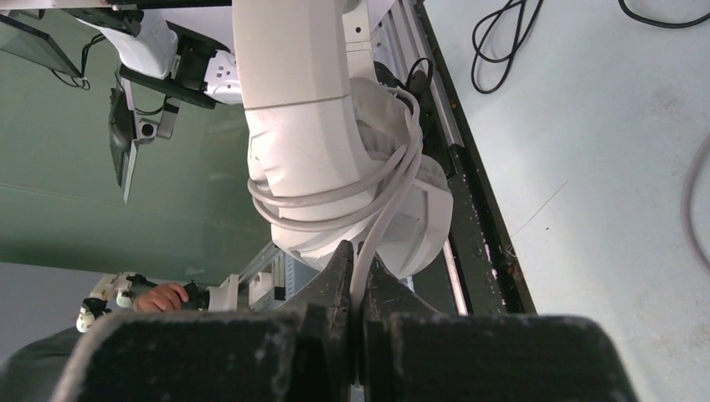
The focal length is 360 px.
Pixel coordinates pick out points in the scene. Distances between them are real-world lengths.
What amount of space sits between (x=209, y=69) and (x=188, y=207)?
1.231 metres

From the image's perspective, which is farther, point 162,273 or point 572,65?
point 162,273

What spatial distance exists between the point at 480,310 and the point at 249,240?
1639 mm

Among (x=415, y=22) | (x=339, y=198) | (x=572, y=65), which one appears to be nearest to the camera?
(x=339, y=198)

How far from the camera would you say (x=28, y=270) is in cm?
164.3

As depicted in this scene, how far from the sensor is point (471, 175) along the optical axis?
43.6 centimetres

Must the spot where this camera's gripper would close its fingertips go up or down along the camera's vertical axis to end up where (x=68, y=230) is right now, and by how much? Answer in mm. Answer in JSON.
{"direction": "down", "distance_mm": 108}

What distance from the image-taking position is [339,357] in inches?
2.17

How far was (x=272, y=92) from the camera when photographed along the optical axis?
12.5 cm

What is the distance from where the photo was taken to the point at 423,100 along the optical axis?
20.92 inches

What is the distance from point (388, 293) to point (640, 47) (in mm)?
358

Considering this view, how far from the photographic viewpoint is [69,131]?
1.183 meters

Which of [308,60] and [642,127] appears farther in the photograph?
[642,127]

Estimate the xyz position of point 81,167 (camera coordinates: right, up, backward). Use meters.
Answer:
(-1.010, 0.123, -1.301)

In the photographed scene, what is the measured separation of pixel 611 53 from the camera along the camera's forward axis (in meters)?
0.326

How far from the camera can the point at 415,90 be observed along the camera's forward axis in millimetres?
544

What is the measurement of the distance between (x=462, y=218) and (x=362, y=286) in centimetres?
35.6

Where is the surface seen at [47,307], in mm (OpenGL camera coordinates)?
(-1404, -480, -1609)

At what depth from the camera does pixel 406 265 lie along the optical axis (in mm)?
194

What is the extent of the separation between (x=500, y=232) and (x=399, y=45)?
39.8cm

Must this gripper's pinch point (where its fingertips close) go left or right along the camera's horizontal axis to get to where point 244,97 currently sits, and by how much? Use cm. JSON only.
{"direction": "left", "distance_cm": 4.0}

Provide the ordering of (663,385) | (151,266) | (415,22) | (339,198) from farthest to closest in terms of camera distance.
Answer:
(151,266) → (415,22) → (663,385) → (339,198)

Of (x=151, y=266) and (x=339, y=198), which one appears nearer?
(x=339, y=198)

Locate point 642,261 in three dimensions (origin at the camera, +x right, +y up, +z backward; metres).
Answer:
(0.218, -0.046, -0.273)

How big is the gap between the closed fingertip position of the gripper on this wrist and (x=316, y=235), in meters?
0.022

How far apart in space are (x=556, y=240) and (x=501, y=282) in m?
0.069

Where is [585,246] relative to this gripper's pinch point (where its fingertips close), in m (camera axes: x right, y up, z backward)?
(0.198, -0.021, -0.160)
